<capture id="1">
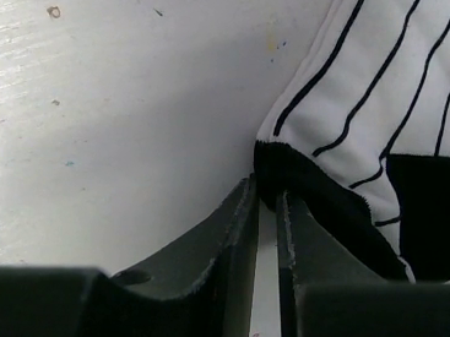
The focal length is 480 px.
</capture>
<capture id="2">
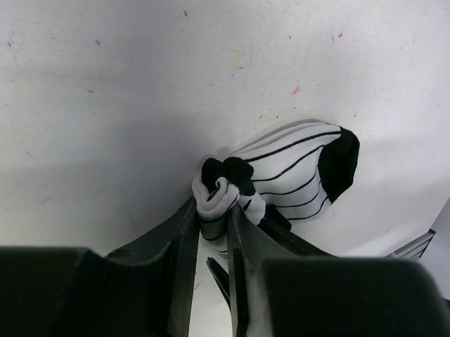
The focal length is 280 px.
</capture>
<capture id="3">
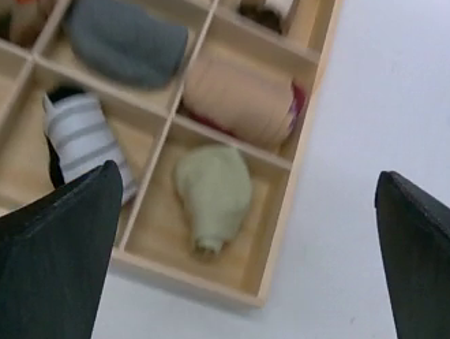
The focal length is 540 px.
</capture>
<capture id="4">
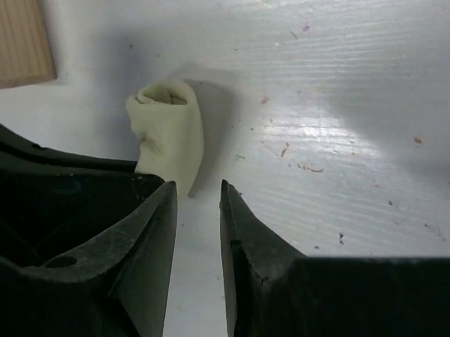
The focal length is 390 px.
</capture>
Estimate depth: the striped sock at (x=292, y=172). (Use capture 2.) 17.1 cm.
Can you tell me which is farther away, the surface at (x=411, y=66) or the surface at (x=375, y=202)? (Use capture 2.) Looks like the surface at (x=375, y=202).
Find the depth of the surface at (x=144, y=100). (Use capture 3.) About 44.8 cm.
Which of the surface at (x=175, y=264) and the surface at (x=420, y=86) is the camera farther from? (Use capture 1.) I think the surface at (x=420, y=86).
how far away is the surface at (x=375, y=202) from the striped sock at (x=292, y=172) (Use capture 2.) Around 19.5 cm, point to point.
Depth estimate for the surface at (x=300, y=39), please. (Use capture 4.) Its depth is about 17.3 cm.
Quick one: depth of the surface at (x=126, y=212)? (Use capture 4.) It's about 22.4 cm away.
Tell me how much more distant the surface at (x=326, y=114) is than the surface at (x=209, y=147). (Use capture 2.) The surface at (x=326, y=114) sits 4.2 cm further back.
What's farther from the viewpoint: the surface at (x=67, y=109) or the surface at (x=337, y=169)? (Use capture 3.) The surface at (x=337, y=169) is more distant.
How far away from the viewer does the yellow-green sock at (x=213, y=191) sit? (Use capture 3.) Looks like 41.9 cm.
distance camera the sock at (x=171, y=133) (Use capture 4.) 20.5 cm, roughly.
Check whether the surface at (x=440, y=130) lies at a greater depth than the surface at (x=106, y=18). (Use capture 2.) Yes.
